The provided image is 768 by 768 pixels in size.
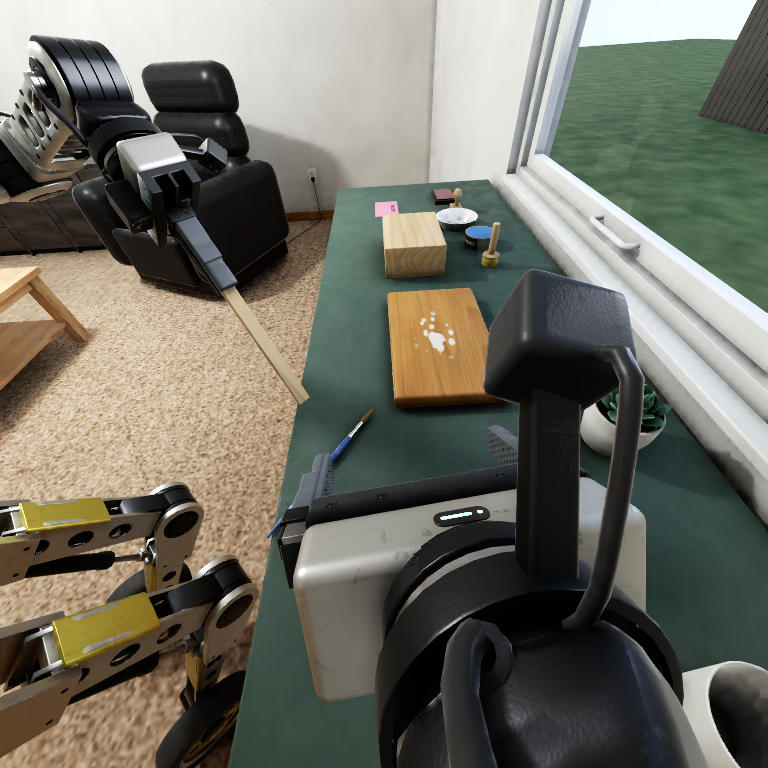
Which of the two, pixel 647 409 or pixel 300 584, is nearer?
pixel 300 584

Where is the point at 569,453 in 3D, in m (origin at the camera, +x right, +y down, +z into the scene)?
(0.041, 0.015, 0.072)

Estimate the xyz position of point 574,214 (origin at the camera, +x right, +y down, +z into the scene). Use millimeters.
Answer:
(463, -412, 799)

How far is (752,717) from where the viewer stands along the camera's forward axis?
25.7cm

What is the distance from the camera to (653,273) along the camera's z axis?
59.5 centimetres

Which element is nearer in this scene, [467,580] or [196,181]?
[467,580]

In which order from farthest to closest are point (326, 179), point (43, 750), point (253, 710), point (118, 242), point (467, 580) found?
point (326, 179), point (118, 242), point (43, 750), point (253, 710), point (467, 580)

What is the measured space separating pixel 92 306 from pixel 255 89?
1899 mm

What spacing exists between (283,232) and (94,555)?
7.119ft

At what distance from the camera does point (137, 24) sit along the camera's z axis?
83.01 inches

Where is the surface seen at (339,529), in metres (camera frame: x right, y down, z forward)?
(-0.015, 0.050, 0.114)

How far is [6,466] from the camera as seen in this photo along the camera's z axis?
1370 millimetres

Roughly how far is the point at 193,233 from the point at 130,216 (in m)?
0.05

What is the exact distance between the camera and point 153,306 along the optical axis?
84.72 inches

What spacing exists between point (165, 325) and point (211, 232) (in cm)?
64.4

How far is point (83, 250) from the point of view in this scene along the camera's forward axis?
2.79 meters

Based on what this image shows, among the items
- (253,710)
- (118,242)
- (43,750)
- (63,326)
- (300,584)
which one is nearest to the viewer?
(300,584)

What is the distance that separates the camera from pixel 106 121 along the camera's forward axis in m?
0.30

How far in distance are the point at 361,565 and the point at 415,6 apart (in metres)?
3.17

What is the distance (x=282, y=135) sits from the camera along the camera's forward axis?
2552mm

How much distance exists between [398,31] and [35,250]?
3333 millimetres

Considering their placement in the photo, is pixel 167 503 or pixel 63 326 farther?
pixel 63 326

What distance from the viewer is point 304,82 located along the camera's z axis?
7.656 ft
